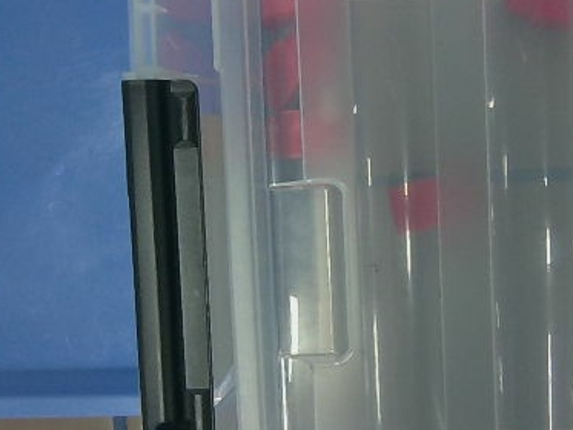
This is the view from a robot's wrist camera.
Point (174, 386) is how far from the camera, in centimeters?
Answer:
29.3 cm.
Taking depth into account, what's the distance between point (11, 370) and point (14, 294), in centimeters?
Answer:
5.4 cm.
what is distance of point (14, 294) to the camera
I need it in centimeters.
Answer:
51.4 cm.
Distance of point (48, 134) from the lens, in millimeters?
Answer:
502 mm.
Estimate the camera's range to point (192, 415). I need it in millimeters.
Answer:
294 mm.
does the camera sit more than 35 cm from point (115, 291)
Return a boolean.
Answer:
True
